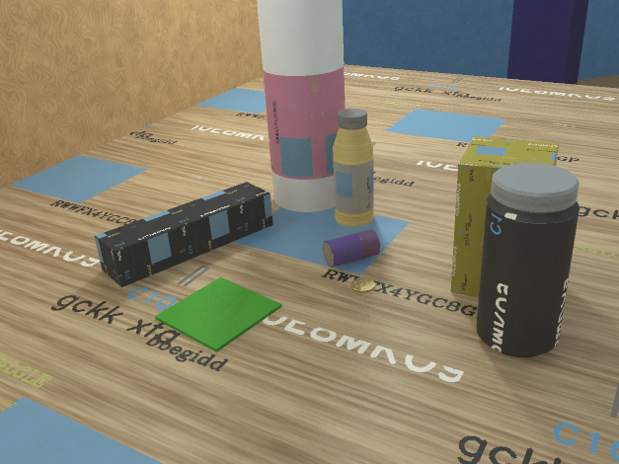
Q1. Is the bottle seen at (353, 170) out past 1000 mm from the camera?
1) No
2) Yes
A1. 1)

Q2. What distance separates the jar seen at (526, 258) from the camera?
1) 202 mm
2) 441 mm
3) 2102 mm
4) 962 mm
A2. 2)

Q3. does the camera sit more than 400 mm from the battery seen at (350, 248)
1) No
2) Yes
A3. 2)

Q4. What distance separates the tile seen at (218, 313) from the camera?
1) 555 mm
2) 927 mm
3) 1550 mm
4) 332 mm
A4. 1)

Q5. Could you work out the distance between the battery seen at (350, 248) and the tile seen at (218, 313)?
1) 37 mm
2) 141 mm
3) 58 mm
4) 90 mm
A5. 2)

Q6. Pixel (319, 155) — depth?
1) 2694 mm
2) 1371 mm
3) 698 mm
A6. 3)

Q7. Pixel (331, 220) or pixel (240, 397), which one's closer?
1) pixel (240, 397)
2) pixel (331, 220)
A7. 1)

